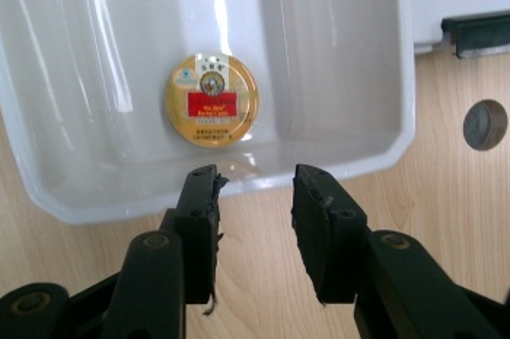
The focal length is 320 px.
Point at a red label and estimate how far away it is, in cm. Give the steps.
Position in the image: (207, 106)
Endpoints: (188, 104), (236, 104)
Apparent size = 236 - 188 = 48 px
True size ≈ 3.5 cm
Depth = focal length × true size / apparent size = 320 × 3.5 / 48 = 23.3 cm
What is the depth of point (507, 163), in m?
0.317
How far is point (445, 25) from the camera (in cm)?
25.1
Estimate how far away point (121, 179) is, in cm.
21.7
